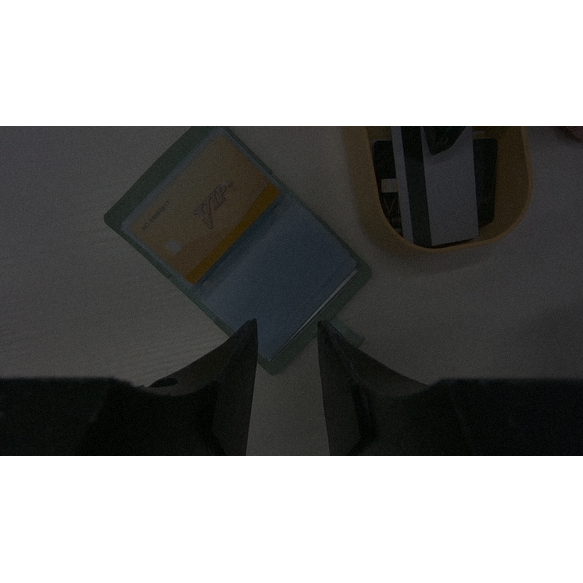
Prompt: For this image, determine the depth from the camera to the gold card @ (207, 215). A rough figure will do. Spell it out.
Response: nineteen centimetres

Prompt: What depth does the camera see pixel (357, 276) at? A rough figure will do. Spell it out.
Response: twenty-one centimetres

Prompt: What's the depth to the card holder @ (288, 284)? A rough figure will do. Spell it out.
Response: twenty centimetres

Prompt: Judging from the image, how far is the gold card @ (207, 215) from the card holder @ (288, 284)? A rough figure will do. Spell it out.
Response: seven centimetres

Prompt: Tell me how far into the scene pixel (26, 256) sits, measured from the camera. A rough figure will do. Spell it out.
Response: twenty centimetres

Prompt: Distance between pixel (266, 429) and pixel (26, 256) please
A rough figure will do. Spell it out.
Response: twenty centimetres

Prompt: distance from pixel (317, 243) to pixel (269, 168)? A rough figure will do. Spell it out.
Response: six centimetres

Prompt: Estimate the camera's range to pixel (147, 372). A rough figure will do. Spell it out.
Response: twenty-one centimetres

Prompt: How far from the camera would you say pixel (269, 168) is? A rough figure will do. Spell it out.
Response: twenty-one centimetres

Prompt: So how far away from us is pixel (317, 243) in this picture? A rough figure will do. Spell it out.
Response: twenty-one centimetres

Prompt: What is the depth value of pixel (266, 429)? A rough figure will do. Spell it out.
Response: twenty-one centimetres

